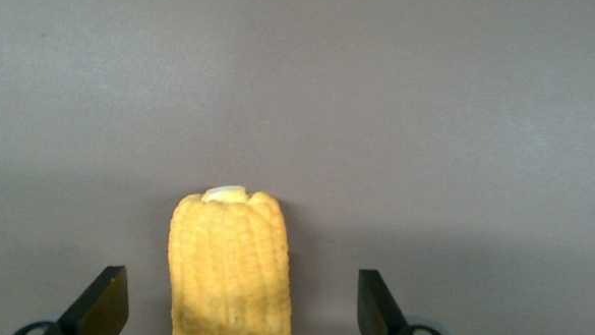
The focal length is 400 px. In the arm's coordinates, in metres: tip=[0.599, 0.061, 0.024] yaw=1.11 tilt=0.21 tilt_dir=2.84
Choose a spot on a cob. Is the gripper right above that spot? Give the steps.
Cob: pixel (229, 281)
Going straight down, the gripper lands at: (246, 278)
Offset right in the image: about -0.006 m
Offset up in the image: about 0.003 m
Image right, in the arm's axes = (cos(yaw), sin(yaw)) = (cos(1.11), sin(1.11)) = (0.445, 0.896)
Image up, in the arm's axes = (-sin(yaw), cos(yaw)) = (-0.896, 0.445)
Move = offset right * image right + offset up * image up = -0.006 * (0.445, 0.896) + 0.003 * (-0.896, 0.445) = (-0.005, -0.004) m
Goal = tip + move = (0.599, 0.061) + (-0.005, -0.004) = (0.594, 0.057) m
Length of the move = sqrt((-0.005)^2 + (-0.004)^2) = 0.006 m
Lined up (within 0.02 m)? 0.006 < 0.02, so yes
